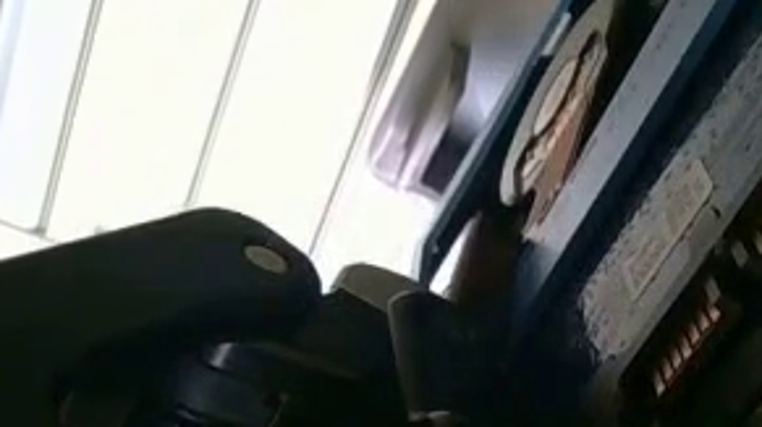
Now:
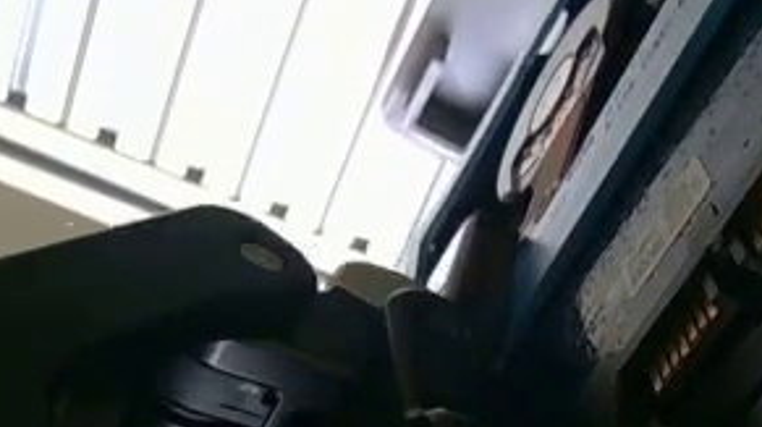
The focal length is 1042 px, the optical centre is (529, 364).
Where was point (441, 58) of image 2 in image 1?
[456, 78]
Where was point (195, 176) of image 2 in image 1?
hidden
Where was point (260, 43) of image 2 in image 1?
[191, 60]
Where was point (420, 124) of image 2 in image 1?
[422, 178]
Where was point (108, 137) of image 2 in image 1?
out of view
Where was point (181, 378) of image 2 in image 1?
on the gripper
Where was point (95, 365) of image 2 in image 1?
on the gripper
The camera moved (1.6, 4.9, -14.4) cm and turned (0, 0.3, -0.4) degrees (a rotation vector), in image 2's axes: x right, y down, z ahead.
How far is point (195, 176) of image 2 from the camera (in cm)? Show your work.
Same point in image 1: hidden, so can't triangulate
Depth ~ 48.7 cm
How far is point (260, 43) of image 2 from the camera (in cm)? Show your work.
Same point in image 1: (191, 60)
Lens distortion: small
Corrected for the turn = (191, 60) rotated by (0, -0.3, 0.4) degrees = (187, 57)
Disparity in x = 187 - 260 = -73 px
Pixels from centre = 187 - 529 = -342 px
Depth = (focal length * move right - pixels from centre * move ahead) / disparity = (1042 * 1.6 - (-342) * (-14.4)) / (-73) = (1667.2 - 4924.8) / (-73) = -3257.6 / (-73) = 44.6 cm
